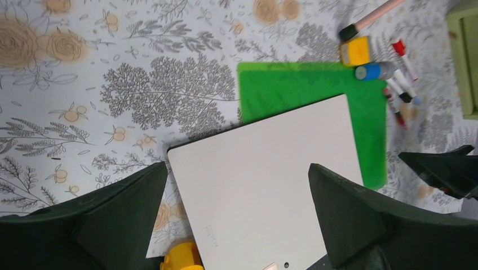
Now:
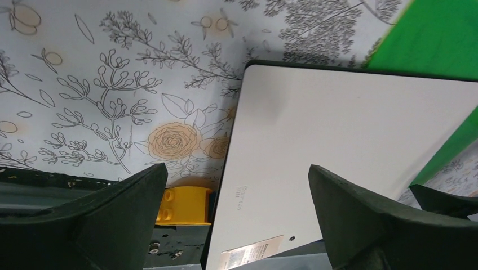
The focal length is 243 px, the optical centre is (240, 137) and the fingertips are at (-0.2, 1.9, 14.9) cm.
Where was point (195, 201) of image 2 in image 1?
[185, 254]
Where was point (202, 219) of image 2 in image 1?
[192, 263]
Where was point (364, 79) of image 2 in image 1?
[245, 129]
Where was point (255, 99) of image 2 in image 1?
[183, 168]
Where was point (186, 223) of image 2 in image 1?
[182, 268]
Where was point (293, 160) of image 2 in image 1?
[238, 195]
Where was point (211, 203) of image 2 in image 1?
[195, 251]
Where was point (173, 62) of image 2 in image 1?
[132, 167]
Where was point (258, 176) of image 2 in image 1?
[215, 215]
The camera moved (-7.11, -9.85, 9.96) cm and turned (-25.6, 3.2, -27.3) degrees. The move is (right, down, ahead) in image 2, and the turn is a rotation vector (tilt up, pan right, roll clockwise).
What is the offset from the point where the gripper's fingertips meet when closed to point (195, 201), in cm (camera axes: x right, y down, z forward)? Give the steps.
Match in image 1: (185, 254)
Lens distortion: small
With the camera's turn undone = (185, 254) rotated by (25.6, -3.2, 27.3) degrees = (155, 104)
Disparity in y = 104 - 201 = -97 px
Pixels from centre = 104 - 137 = -33 px
Depth = (focal length * move down - pixels from centre * move ahead) / disparity = (243 * (-9.85) - (-33) * 9.96) / (-97) = (-2393.55 - (-328.68)) / (-97) = -2064.87 / (-97) = 21.3 cm
Right of the camera = (x - centre x) * depth / focal length = (195 - 240) * 21.3 / 243 = -3.9 cm
Down from the camera = (y - centre y) * depth / focal length = (201 - 137) * 21.3 / 243 = 5.6 cm
From the fingertips = (right, down, depth) - fingertips = (-3.9, 5.6, 21.3) - (-0.2, 1.9, 14.9) = (-3.7, 3.7, 6.4) cm
Between the fingers? no
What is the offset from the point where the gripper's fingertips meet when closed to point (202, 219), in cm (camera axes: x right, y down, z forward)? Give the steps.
Match in image 1: (192, 263)
Lens distortion: small
With the camera's turn undone = (192, 263) rotated by (25.6, -3.2, 27.3) degrees = (159, 114)
Disparity in y = 114 - 219 = -105 px
Pixels from centre = 114 - 137 = -23 px
Depth = (focal length * move down - pixels from centre * move ahead) / disparity = (243 * (-9.85) - (-23) * 9.96) / (-105) = (-2393.55 - (-229.08)) / (-105) = -2164.47 / (-105) = 20.6 cm
Right of the camera = (x - centre x) * depth / focal length = (202 - 240) * 20.6 / 243 = -3.2 cm
Down from the camera = (y - centre y) * depth / focal length = (219 - 137) * 20.6 / 243 = 7.0 cm
From the fingertips = (right, down, depth) - fingertips = (-3.2, 7.0, 20.6) - (-0.2, 1.9, 14.9) = (-3.0, 5.1, 5.7) cm
Between the fingers? no
